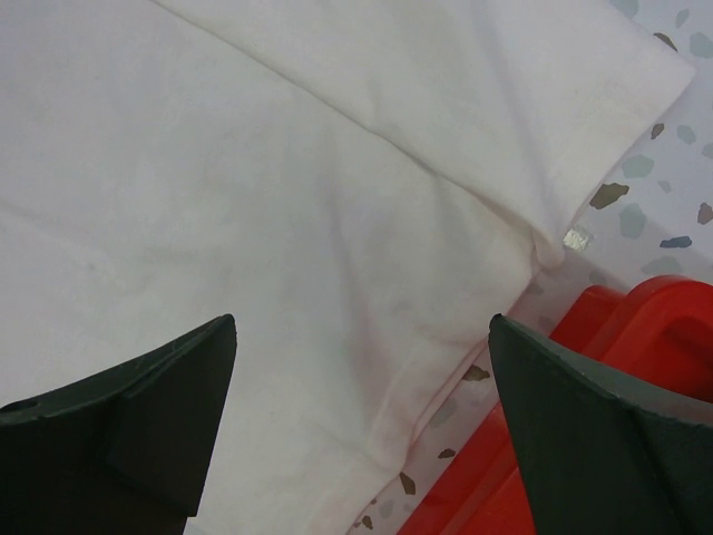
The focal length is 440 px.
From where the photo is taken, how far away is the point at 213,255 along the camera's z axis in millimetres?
244

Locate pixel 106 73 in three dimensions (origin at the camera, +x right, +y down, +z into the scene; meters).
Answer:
(-0.136, -0.106, 0.228)

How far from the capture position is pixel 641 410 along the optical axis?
69mm

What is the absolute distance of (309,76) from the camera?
0.223 metres

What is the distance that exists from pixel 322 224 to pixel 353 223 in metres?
0.017

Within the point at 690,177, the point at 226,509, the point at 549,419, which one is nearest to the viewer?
the point at 549,419

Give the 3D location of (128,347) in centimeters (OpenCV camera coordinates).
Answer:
(-14.0, 4.3, 25.7)

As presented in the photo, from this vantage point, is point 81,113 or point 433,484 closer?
point 81,113

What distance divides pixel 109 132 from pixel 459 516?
0.855ft

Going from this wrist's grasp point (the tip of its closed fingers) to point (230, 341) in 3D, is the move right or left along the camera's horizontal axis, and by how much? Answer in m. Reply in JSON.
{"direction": "left", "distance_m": 0.043}

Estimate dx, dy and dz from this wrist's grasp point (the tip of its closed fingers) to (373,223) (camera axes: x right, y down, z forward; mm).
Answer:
(6, -45, 87)

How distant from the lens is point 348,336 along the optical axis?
9.81 inches

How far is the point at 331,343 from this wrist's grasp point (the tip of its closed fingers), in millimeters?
105

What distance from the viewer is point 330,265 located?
0.793 feet

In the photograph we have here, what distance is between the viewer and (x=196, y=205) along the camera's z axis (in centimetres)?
23.9

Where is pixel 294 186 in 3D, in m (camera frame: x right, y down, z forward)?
(-0.038, -0.047, 0.234)

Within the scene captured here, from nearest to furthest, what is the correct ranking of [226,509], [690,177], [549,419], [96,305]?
1. [549,419]
2. [690,177]
3. [96,305]
4. [226,509]

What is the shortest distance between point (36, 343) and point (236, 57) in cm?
20.5

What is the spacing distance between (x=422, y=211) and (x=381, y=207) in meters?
0.022

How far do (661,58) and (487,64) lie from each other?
0.085 meters

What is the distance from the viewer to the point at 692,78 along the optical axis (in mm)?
215

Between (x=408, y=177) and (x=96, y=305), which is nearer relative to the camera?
(x=408, y=177)

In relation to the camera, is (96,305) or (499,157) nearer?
(499,157)

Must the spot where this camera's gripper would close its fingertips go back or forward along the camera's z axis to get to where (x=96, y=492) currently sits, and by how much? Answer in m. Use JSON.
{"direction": "back", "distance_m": 0.077}

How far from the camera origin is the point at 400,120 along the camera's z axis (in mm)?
225

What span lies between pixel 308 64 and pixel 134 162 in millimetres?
108

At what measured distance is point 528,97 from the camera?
0.724ft
